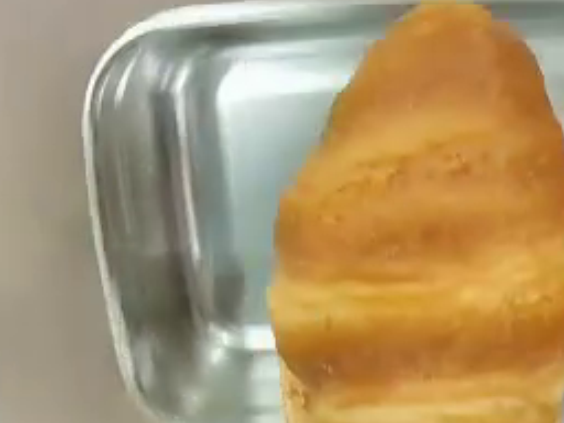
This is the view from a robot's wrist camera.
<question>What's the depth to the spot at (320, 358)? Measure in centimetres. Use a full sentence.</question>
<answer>The spot at (320, 358) has a depth from the camera of 11.0 cm.</answer>
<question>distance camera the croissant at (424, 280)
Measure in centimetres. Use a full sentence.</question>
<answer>Measured from the camera, the croissant at (424, 280) is 10.7 cm away.</answer>
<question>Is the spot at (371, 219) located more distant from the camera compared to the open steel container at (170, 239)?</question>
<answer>no</answer>
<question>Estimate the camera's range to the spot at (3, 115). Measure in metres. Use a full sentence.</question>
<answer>The estimated depth of the spot at (3, 115) from the camera is 0.282 m.</answer>
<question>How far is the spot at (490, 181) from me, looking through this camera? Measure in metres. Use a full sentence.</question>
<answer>The range from the camera to the spot at (490, 181) is 0.106 m.</answer>
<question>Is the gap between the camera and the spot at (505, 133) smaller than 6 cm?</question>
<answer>no</answer>
